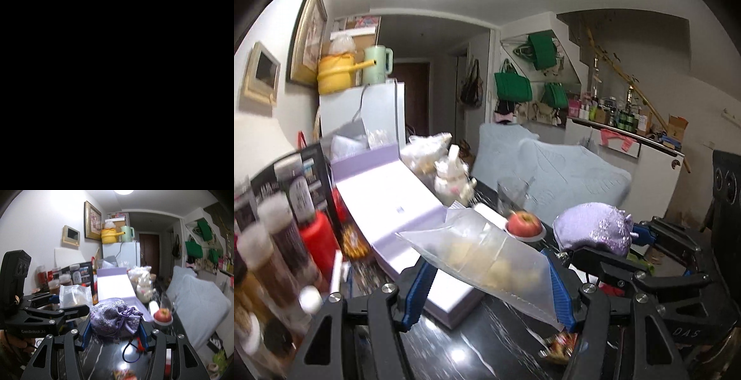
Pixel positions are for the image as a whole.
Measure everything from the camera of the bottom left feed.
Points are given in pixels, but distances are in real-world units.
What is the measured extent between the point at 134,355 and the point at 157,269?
405.7 cm

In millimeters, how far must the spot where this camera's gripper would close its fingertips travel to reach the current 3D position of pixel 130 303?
420

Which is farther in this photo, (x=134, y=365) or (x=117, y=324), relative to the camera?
(x=134, y=365)

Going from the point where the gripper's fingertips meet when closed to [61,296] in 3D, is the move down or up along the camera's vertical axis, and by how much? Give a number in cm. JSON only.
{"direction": "up", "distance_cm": 2.4}

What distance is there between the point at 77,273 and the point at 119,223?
3.826 feet

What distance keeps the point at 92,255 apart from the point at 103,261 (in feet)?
1.160

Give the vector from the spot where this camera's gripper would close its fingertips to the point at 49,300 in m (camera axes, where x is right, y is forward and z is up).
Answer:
(-0.136, 0.019, 0.014)

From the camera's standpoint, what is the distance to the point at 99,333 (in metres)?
0.089

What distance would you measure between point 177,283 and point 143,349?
0.846 meters

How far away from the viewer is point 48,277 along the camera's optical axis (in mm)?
443

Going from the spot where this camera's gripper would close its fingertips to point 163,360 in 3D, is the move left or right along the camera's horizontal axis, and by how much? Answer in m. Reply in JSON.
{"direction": "right", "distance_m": 0.032}

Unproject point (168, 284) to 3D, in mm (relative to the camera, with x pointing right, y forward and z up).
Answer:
(1519, 2227, 151)

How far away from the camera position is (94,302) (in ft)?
1.793

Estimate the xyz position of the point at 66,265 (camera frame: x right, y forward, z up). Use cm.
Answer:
(-36.0, 58.8, 18.3)

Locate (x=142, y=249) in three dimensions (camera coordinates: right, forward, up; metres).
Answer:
(1.203, 3.514, 1.765)

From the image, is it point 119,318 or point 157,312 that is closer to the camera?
point 119,318

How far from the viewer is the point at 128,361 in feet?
0.747

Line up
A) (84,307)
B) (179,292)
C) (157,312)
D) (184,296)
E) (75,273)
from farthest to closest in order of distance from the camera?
1. (179,292)
2. (184,296)
3. (75,273)
4. (157,312)
5. (84,307)

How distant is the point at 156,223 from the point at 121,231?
1903 millimetres

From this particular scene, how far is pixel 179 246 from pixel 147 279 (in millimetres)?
1982

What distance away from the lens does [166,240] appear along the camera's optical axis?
2.697 metres

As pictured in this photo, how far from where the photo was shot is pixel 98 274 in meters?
0.637

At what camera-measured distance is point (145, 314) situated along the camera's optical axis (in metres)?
0.405

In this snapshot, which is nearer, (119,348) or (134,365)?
(134,365)

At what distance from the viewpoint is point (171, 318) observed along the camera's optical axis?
31.8 centimetres

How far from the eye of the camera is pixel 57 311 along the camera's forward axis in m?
0.097

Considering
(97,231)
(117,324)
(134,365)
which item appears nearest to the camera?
(117,324)
